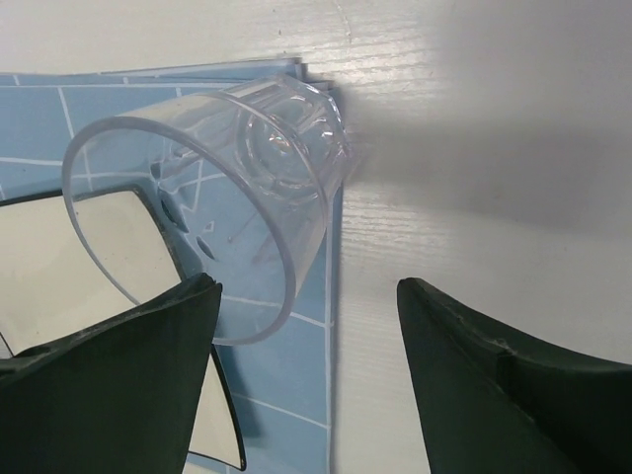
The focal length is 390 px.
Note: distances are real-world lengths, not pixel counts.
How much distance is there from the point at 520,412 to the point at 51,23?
27.4 centimetres

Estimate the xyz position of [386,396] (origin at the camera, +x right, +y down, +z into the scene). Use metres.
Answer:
(0.046, 0.103, 0.244)

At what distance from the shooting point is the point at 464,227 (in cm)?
18.7

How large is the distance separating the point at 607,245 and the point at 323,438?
0.22 metres

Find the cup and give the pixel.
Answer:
[227, 188]

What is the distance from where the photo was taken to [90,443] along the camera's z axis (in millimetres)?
67

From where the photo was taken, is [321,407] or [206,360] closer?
[206,360]

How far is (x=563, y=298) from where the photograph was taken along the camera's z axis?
7.50 inches

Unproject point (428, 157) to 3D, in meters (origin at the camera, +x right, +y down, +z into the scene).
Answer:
(0.052, -0.036, 0.176)

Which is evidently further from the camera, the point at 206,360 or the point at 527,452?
the point at 206,360

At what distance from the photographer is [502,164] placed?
0.557 feet

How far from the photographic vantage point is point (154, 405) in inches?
3.56

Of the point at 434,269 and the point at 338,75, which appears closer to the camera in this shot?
the point at 338,75

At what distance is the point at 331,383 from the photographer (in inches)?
9.89

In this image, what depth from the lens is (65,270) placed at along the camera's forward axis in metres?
0.28

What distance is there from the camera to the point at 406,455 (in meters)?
0.27

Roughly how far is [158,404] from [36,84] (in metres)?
0.23

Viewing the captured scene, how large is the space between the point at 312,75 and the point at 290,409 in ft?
0.72
